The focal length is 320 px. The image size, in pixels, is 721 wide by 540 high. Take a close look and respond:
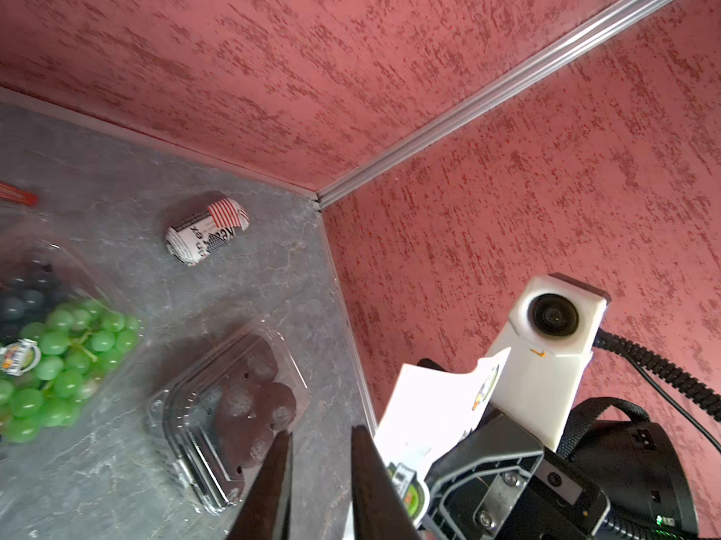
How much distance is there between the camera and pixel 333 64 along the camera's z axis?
18.54 inches

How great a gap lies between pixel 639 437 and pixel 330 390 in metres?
0.505

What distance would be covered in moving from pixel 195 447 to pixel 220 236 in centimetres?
27.7

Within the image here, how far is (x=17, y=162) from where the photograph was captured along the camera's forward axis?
0.305 m

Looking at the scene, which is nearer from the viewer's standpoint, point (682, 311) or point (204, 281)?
point (204, 281)

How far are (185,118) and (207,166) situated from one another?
0.088 metres

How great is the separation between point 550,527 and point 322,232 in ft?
2.330

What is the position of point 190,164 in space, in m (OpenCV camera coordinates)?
(-0.292, -0.169, 0.509)

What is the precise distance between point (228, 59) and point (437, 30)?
12.24 inches

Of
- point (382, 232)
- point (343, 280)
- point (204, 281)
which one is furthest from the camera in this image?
point (343, 280)

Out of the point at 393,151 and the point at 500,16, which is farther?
the point at 393,151

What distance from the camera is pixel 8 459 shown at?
0.805 feet

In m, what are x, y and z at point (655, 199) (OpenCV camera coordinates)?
(0.486, -0.112, 0.593)

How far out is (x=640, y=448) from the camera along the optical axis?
0.216 m

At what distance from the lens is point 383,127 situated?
686 mm

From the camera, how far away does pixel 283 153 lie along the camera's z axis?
0.642 metres

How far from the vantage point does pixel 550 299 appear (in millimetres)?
171

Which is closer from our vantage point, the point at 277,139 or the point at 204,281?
the point at 204,281

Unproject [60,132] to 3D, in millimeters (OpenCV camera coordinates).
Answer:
(-374, -161, 349)

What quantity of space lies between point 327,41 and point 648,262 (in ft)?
2.033

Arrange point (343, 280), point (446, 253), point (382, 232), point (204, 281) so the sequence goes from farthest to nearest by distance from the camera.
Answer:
point (343, 280) > point (382, 232) > point (446, 253) > point (204, 281)

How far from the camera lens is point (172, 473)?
35.4cm

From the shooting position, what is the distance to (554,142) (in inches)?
25.88
